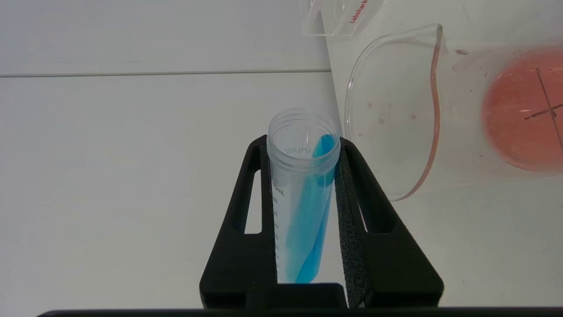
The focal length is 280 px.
> I want the one farther from the camera, pixel (x=485, y=117) or pixel (x=158, y=159).
pixel (x=158, y=159)
> I want the one farther from the camera, pixel (x=537, y=111) or pixel (x=513, y=240).
pixel (x=513, y=240)
> I want the one farther from the camera, pixel (x=531, y=61) or pixel (x=219, y=44).
pixel (x=219, y=44)
> Give me the range from the camera to pixel (x=158, y=40).
0.419 m
> Give an estimate of the distance between pixel (x=158, y=40) and pixel (x=158, y=159).
0.179 m
> Distance between pixel (x=219, y=44) and pixel (x=537, y=111) please
0.394 m
